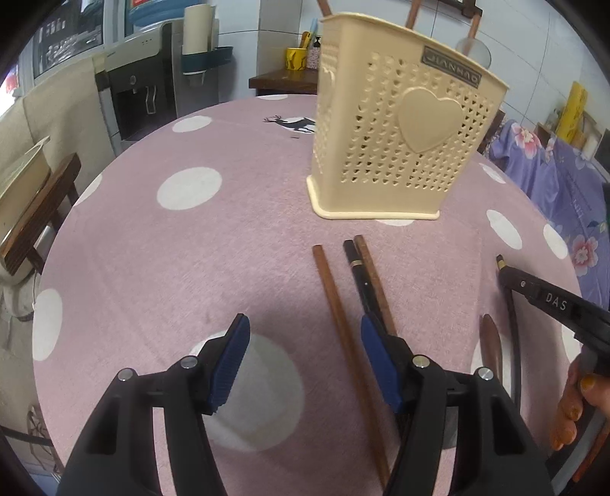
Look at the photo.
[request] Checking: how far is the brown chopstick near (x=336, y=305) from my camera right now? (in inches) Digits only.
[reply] 5.6
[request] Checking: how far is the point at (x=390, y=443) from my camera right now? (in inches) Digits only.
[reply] 3.6
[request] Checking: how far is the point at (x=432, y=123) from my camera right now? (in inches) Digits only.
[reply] 4.8
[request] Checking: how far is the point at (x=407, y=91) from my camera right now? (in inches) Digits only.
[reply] 4.1
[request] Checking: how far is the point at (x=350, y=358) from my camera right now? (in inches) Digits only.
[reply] 4.9
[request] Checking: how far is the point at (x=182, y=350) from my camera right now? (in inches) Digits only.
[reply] 4.5
